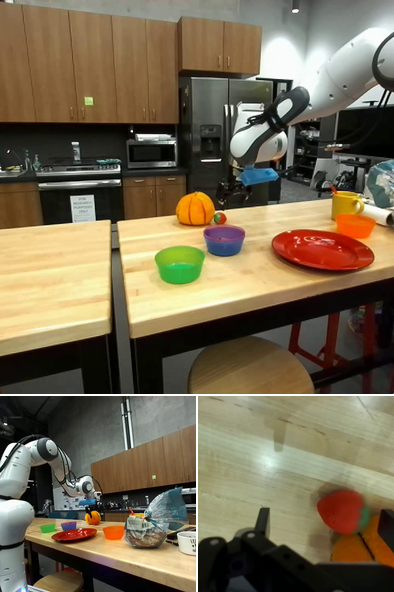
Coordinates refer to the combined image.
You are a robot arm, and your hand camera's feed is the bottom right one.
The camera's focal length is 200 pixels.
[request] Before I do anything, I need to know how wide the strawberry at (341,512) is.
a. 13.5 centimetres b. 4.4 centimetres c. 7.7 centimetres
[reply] b
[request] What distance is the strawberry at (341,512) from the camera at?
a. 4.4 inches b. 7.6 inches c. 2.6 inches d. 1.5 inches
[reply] b
